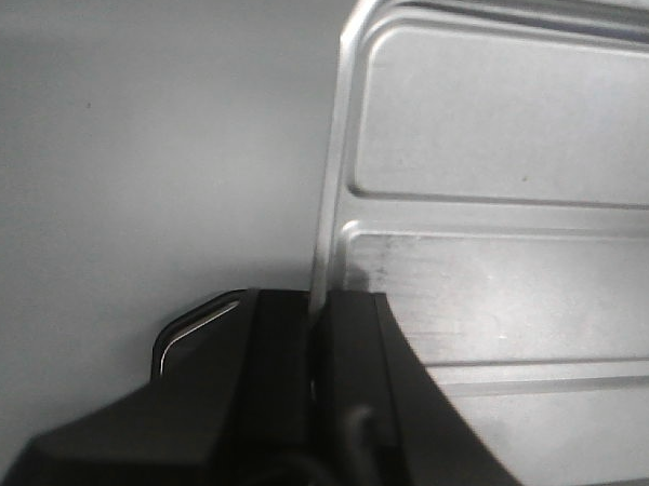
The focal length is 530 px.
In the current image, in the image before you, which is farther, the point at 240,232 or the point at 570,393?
the point at 240,232

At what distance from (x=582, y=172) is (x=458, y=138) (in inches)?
1.59

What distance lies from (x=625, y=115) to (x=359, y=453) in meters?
0.13

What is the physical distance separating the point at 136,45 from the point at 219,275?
0.45 meters

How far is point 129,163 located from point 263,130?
253 millimetres

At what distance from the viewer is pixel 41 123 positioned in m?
0.93

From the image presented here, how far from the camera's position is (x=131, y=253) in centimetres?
97.4

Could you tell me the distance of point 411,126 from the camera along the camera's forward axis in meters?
0.14

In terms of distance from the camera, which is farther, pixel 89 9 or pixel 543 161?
pixel 89 9

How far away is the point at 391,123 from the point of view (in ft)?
0.45

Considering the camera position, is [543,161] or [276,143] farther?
[276,143]

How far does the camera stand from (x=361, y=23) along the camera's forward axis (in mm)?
125

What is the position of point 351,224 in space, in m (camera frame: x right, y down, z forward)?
(0.007, -0.005, 0.140)

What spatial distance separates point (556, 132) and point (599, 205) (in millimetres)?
27

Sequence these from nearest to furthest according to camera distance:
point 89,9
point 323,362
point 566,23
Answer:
1. point 323,362
2. point 566,23
3. point 89,9

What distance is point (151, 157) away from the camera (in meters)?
0.96

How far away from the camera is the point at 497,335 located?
0.532ft

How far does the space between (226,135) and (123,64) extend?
8.49 inches

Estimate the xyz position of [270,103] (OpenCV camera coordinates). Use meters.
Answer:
(-0.102, -0.266, 0.998)

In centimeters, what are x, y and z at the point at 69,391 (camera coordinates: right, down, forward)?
(-48.1, 28.1, 101.6)

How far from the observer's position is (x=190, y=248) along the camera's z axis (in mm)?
1005

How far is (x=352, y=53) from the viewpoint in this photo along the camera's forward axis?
0.13m

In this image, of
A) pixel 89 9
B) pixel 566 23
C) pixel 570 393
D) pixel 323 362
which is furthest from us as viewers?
pixel 89 9
